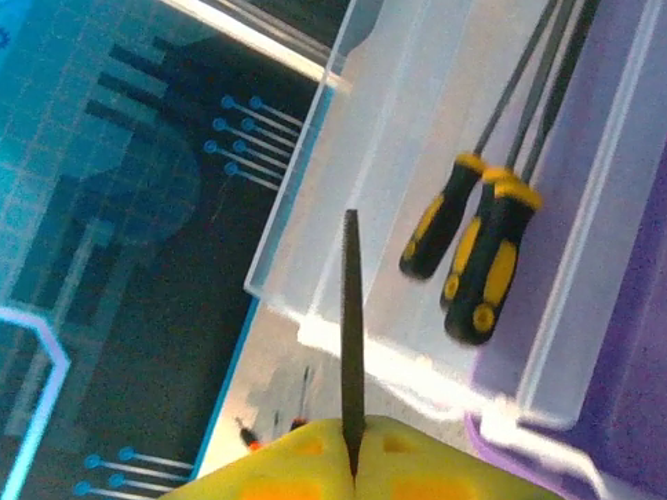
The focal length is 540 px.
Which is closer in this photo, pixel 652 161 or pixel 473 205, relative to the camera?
pixel 652 161

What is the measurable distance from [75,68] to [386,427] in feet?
2.589

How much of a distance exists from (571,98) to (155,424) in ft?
2.405

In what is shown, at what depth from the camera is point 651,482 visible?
0.197 meters

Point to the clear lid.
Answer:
[387,91]

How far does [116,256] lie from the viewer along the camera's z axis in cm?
75.2

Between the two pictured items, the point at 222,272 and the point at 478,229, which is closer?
the point at 478,229

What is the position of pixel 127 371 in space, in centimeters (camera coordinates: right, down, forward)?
(-28.7, 16.9, 75.7)

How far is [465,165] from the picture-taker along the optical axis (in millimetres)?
235

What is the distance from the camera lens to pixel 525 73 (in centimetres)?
23.0

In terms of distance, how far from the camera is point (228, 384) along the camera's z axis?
803 millimetres

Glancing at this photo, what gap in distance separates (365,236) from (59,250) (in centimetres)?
63.4

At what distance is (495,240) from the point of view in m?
0.191

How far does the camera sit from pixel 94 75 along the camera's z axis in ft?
2.435

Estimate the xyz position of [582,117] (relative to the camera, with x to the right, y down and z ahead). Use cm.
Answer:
(9.0, -4.8, 19.1)

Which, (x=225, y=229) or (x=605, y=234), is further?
(x=225, y=229)

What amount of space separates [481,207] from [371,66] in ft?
0.386

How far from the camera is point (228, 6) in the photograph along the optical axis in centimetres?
77.7
